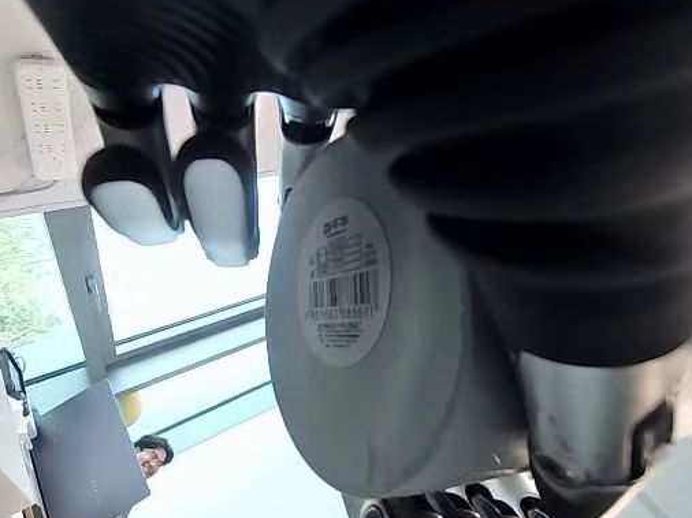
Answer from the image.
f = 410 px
Prompt: The surface at <398, 233> is how far from the surface at <627, 479>?
Response: 63 mm

Prompt: I'm trying to tell which is farther from the camera, the surface at <398, 233> or the surface at <231, 209>.
Response: The surface at <231, 209>

Prompt: The surface at <339, 435> vs the surface at <207, 99>: is the first one farther from the camera?
Response: Yes

Prompt: Taking depth into account, what's the distance between the surface at <231, 209> and the surface at <207, 99>?
Response: 34 mm

Prompt: What's the distance from my viewpoint to the surface at <627, 479>?
Response: 78 mm

Prompt: Which is farther away in this picture, the surface at <163, 133> or the surface at <471, 491>?
Response: The surface at <471, 491>

